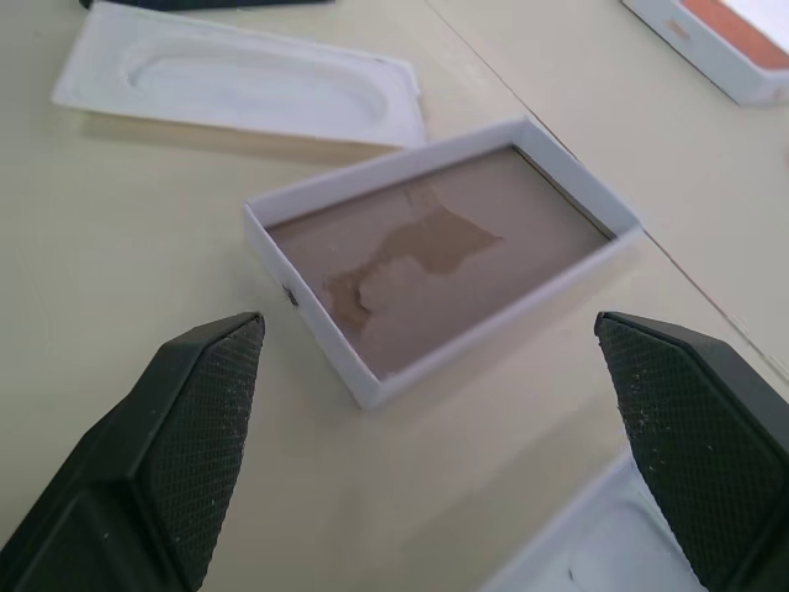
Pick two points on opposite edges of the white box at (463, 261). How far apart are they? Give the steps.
True size ≈ 9.8 cm
Edges: (396, 155), (503, 325)
Size in pixels = √((503 - 396)² + (325 - 155)²) = 201 px
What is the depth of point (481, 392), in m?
0.194
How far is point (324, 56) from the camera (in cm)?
28.5
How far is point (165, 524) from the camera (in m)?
0.060
